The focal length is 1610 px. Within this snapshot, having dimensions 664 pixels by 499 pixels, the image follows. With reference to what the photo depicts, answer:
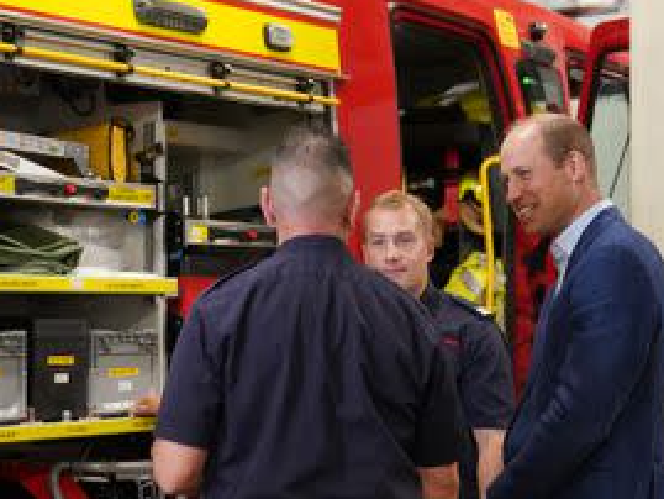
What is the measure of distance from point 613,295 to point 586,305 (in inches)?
2.9

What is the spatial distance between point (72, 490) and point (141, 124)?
127 cm

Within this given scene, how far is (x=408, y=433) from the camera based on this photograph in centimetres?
343

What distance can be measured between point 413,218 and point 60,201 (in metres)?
1.10

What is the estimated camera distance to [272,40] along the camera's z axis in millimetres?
5782

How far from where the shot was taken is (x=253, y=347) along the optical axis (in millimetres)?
3284

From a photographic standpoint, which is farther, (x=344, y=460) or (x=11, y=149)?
(x=11, y=149)

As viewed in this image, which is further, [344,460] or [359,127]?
[359,127]

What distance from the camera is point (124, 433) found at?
17.3 feet

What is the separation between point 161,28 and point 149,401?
124cm

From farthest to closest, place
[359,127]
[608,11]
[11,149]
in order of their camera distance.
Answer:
[608,11]
[359,127]
[11,149]

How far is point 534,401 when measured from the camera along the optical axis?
4235 millimetres

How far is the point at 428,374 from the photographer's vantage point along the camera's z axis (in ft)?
11.4

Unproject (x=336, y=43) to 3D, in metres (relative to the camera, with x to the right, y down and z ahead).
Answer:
(0.02, -0.78, 6.14)

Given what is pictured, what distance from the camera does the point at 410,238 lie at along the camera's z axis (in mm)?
5009

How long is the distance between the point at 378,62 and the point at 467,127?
1420mm

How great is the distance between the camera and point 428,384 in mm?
3472

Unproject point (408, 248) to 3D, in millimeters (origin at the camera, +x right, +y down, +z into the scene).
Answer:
(234, -3, 5007)

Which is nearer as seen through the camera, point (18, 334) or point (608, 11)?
point (18, 334)

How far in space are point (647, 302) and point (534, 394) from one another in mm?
406

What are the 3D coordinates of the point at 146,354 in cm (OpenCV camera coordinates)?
(-62, 35, 537)

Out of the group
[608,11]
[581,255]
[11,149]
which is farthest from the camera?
[608,11]

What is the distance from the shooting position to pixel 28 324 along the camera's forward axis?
503cm
